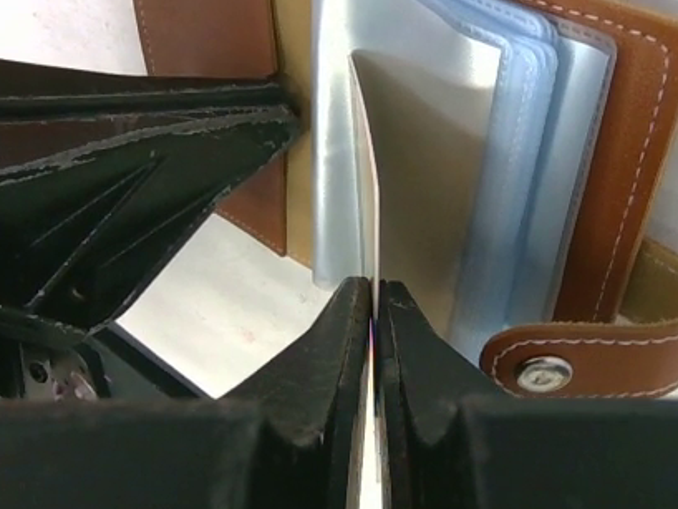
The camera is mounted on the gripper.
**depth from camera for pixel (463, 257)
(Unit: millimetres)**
144

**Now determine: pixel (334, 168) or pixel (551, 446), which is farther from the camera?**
pixel (334, 168)

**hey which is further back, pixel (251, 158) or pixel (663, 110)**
pixel (251, 158)

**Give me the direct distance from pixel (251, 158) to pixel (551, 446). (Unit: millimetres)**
149

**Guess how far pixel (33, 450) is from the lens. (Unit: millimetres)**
34

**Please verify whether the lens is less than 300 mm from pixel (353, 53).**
yep

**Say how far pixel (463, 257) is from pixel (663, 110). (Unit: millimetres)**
55

